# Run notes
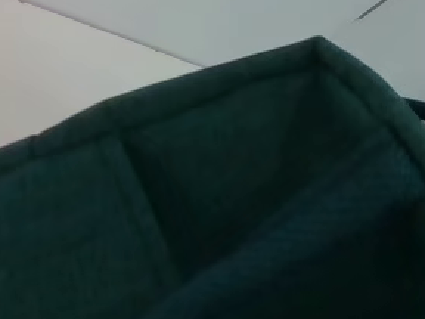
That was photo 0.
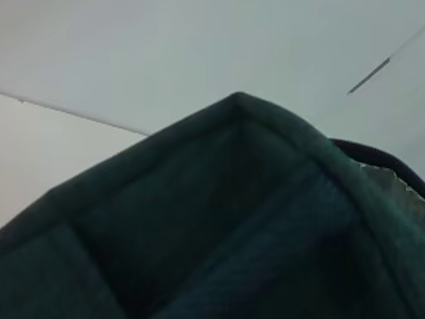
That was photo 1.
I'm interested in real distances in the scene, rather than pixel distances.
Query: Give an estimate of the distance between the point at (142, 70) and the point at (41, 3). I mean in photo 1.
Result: Just about 10.7 centimeters.
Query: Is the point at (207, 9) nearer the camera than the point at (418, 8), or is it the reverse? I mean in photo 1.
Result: I'd say the point at (207, 9).
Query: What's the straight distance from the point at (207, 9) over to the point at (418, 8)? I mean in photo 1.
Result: Approximately 19.8 centimeters.
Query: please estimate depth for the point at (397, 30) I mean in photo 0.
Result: It's 76.1 centimeters away.
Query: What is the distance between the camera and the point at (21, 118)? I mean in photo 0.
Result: 46.9 centimeters, roughly.
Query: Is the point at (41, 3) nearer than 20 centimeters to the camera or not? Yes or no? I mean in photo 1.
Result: No.
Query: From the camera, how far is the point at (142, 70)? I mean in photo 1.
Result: 56.7 centimeters from the camera.
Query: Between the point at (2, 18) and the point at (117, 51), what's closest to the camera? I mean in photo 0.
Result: Pretty sure it's the point at (2, 18).
